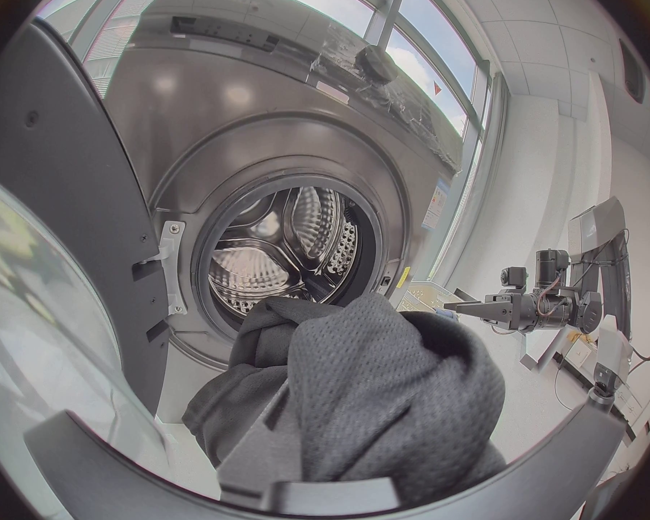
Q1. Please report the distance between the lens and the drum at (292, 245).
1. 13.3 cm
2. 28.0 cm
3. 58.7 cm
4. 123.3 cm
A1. 3

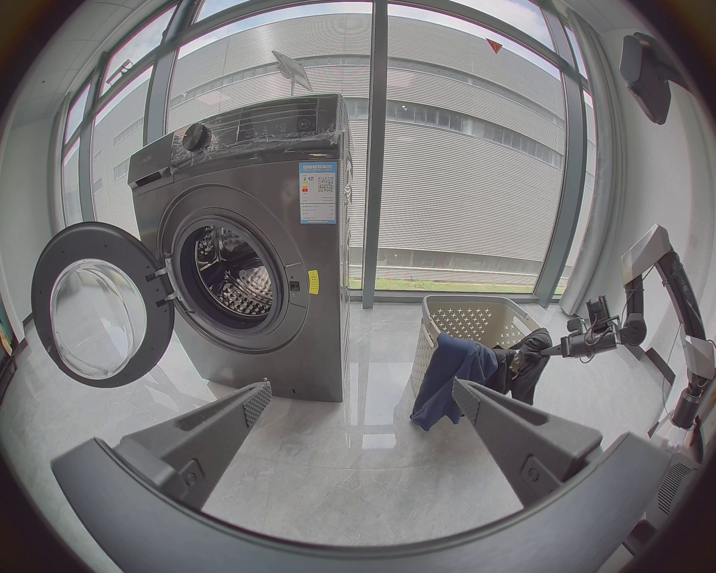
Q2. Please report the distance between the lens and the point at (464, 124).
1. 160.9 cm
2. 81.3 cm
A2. 2

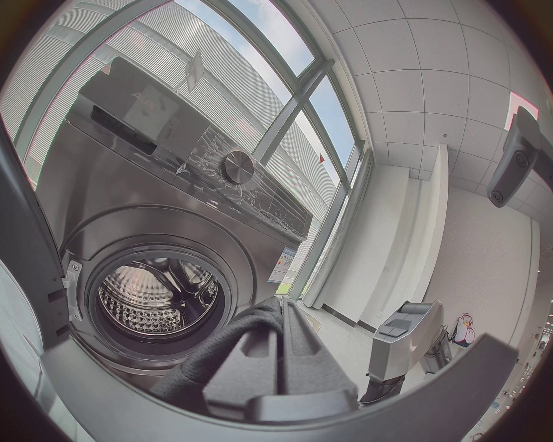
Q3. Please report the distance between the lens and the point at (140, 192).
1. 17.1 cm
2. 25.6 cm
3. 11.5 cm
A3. 1

